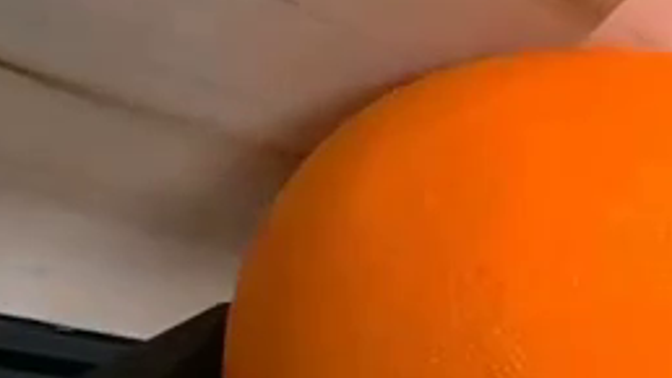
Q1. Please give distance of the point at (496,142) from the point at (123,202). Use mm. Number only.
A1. 56

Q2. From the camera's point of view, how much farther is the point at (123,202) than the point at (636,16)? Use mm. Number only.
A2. 21

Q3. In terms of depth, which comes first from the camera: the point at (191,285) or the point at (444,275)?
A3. point at (444,275)

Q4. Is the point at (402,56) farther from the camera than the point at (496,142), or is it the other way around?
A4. point at (402,56)

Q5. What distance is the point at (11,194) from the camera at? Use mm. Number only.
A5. 111

